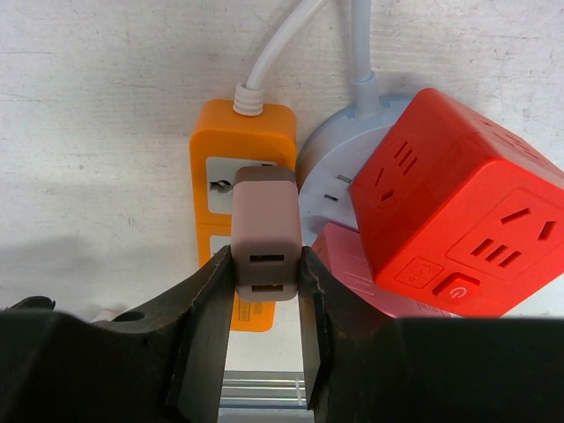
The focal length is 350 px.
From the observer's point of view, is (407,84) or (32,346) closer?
(32,346)

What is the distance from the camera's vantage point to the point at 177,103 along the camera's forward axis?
172 mm

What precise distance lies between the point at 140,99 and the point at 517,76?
0.598 ft

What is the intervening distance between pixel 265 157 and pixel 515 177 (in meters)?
0.096

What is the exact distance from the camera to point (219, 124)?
0.494 ft

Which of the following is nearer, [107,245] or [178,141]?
[178,141]

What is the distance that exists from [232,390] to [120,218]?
268 millimetres

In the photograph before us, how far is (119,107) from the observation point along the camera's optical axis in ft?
0.569

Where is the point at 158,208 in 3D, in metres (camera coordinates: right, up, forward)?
(-0.078, 0.005, 0.216)

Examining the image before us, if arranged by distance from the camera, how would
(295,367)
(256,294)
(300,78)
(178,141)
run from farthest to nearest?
(295,367) → (178,141) → (300,78) → (256,294)

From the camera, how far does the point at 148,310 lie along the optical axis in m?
0.080

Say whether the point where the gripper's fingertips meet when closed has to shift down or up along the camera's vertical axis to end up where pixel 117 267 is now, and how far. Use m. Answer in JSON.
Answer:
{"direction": "down", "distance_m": 0.021}

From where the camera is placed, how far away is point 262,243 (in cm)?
12.5

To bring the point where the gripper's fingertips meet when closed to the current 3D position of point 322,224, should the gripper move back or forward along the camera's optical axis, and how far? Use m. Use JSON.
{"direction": "forward", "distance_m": 0.035}

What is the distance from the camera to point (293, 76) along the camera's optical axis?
0.163m

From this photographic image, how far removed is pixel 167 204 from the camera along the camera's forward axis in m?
0.214

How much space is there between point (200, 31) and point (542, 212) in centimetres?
14.8

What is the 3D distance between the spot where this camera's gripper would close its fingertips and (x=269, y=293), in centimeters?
1.7

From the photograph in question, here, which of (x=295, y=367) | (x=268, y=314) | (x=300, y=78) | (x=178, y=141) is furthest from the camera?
(x=295, y=367)

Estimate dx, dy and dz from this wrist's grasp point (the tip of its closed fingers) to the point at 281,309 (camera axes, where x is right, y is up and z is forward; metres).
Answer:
(0.006, -0.061, 0.137)

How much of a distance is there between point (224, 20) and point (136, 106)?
0.062 metres

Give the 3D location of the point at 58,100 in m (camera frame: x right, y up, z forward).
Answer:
(-0.112, 0.058, 0.171)

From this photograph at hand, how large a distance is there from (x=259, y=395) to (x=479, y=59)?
392 mm

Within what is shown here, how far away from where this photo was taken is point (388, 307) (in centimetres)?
14.4

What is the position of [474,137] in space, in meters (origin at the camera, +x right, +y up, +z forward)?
(0.058, 0.024, 0.103)

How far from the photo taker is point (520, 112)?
173mm

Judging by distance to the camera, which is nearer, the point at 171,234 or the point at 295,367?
the point at 171,234
